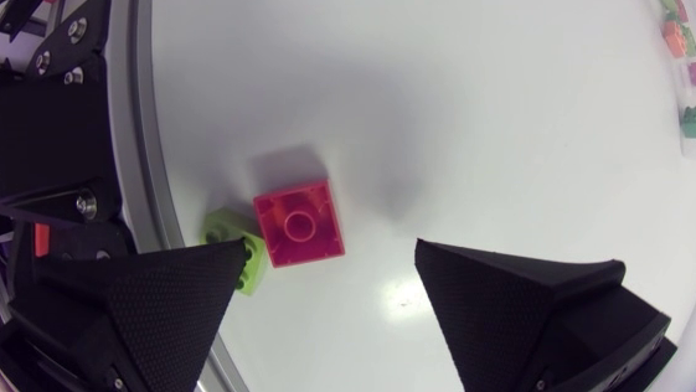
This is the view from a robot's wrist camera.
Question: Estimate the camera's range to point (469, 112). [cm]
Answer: 12.7 cm.

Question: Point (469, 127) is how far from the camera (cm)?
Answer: 12.8 cm.

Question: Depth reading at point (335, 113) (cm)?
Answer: 12.7 cm.

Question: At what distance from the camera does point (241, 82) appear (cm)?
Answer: 12.4 cm.

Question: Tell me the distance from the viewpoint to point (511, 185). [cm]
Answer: 13.3 cm.

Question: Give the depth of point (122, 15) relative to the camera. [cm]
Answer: 8.7 cm.

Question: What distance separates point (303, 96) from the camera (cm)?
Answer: 12.5 cm.

